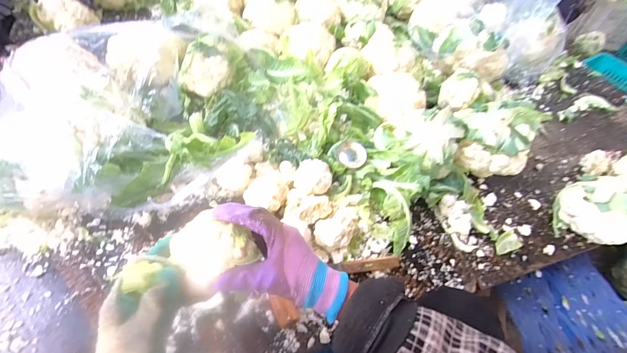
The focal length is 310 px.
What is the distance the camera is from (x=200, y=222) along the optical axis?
1.196 feet

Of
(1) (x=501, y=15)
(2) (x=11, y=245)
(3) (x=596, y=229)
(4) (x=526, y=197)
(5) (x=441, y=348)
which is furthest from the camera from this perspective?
(1) (x=501, y=15)

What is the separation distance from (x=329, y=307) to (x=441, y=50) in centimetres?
92.6

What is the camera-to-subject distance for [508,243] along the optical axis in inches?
25.49

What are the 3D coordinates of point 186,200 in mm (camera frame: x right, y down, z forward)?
(-251, 47, 623)

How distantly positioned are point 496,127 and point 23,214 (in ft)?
3.10

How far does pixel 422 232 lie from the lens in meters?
0.63

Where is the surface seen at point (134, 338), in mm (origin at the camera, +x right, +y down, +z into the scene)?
(-161, 146, 283)

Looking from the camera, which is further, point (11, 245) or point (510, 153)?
point (510, 153)

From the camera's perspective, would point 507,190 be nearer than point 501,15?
Yes

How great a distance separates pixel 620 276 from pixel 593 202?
0.68 meters

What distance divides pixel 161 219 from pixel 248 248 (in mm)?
321

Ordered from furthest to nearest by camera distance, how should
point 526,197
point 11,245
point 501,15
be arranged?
point 501,15 → point 526,197 → point 11,245

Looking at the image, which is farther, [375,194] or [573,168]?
[573,168]

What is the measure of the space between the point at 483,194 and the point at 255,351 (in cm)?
58.9

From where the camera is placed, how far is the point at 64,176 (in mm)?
522

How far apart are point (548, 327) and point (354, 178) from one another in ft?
1.65

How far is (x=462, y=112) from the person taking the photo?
746 mm

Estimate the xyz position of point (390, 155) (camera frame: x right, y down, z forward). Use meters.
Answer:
(0.159, -0.043, 0.649)

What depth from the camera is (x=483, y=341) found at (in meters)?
0.33

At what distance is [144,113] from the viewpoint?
65.2 centimetres

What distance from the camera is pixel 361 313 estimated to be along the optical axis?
33.3cm

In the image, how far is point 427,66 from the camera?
3.520 feet
